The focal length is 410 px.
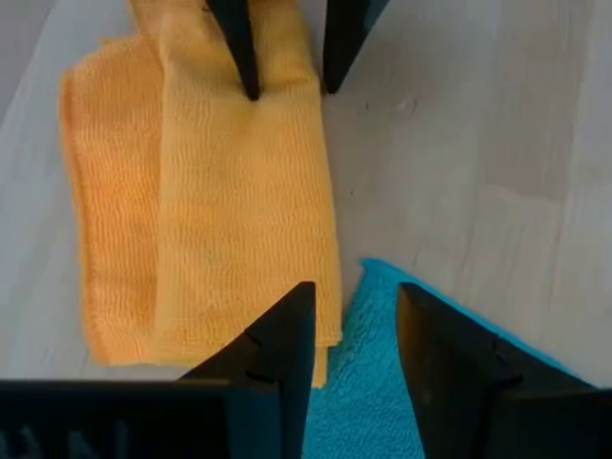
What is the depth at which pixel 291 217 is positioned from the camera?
6.81 inches

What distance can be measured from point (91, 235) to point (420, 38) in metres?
0.190

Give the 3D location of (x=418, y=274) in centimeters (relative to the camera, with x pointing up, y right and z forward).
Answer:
(-2.1, 5.3, 19.2)

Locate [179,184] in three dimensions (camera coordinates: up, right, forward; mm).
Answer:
(19, -53, 174)

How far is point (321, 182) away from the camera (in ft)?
0.588

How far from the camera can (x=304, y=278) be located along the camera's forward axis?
0.544 ft

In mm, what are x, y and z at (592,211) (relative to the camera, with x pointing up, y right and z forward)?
(9, 141, 197)

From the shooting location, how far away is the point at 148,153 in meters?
0.190

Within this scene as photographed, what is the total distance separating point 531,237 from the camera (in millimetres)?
195

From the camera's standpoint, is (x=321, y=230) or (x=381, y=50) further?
(x=381, y=50)

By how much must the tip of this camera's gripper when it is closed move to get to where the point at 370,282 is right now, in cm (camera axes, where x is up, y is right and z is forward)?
(-0.4, 1.6, 8.2)

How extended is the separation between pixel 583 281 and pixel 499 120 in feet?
0.290

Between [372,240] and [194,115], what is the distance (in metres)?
0.099

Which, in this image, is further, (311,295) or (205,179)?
(205,179)

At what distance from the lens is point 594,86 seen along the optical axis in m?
0.210

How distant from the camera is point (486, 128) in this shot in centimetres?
20.6

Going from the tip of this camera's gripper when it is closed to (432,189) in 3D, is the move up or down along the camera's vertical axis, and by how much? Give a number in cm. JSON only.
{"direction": "up", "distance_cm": 4.0}

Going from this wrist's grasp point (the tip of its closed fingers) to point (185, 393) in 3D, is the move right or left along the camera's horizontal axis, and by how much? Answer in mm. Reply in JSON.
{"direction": "left", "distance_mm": 24}

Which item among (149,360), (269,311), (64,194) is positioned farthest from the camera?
(64,194)

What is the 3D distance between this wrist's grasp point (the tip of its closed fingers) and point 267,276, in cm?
6.6

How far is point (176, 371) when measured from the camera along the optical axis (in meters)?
0.179

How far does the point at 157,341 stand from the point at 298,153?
9.6 centimetres

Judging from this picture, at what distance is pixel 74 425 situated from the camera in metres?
0.035

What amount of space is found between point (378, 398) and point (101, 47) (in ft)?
0.710

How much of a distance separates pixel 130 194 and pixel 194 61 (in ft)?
0.220

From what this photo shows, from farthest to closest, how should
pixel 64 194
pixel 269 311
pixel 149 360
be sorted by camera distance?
pixel 64 194
pixel 149 360
pixel 269 311

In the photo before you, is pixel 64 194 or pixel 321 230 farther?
pixel 64 194
